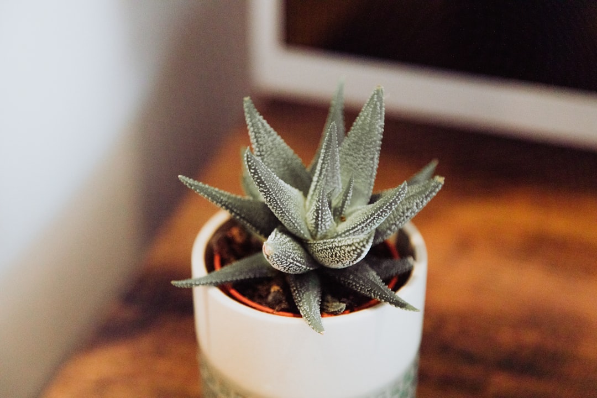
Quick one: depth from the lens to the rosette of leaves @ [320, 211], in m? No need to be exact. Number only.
0.28

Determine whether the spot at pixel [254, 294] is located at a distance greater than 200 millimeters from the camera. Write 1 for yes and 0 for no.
1

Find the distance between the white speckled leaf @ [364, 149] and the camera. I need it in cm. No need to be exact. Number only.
30

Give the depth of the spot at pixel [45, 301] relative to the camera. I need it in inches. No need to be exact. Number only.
15

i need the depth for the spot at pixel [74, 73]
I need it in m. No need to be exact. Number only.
0.36

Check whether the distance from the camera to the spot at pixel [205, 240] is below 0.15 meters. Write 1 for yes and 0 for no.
0

